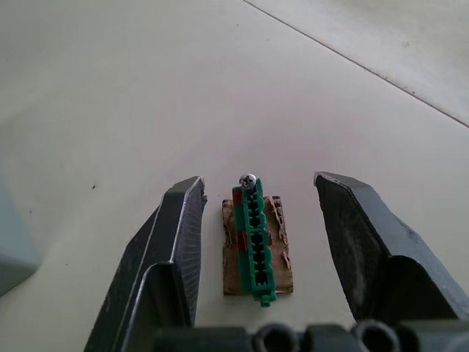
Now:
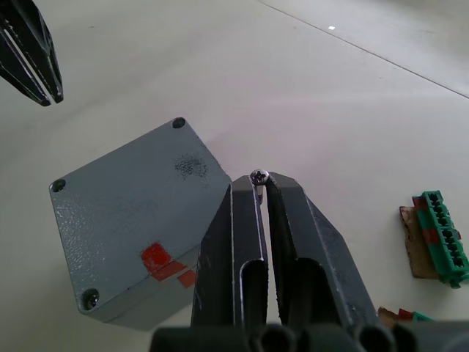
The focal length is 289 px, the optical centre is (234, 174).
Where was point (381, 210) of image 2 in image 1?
hidden
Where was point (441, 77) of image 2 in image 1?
[308, 29]
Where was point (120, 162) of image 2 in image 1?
out of view
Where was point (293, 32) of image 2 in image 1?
out of view
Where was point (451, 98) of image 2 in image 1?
[313, 55]
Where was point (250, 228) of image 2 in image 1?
on the gripper
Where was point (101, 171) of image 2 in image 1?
out of view
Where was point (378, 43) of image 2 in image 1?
out of view
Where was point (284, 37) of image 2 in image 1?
out of view
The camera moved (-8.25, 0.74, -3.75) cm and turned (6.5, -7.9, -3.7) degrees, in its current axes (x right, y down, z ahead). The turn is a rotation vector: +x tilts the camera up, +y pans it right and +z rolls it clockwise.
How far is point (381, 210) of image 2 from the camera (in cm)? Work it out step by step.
In image 1: hidden, so can't triangulate
Estimated depth: about 16.2 cm
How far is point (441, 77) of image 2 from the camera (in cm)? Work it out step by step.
In image 1: (308, 29)
Lens distortion: small
Corrected for the turn = (308, 29) rotated by (-6.5, 7.9, 3.7) degrees = (356, 69)
Disparity in x = 356 - 441 = -85 px
Pixels from centre = 356 - 234 = 122 px
Depth = (focal length * move right - pixels from centre * move ahead) / disparity = (289 * (-8.25) - 122 * (-3.75)) / (-85) = (-2384.25 - (-457.5)) / (-85) = -1926.75 / (-85) = 22.7 cm
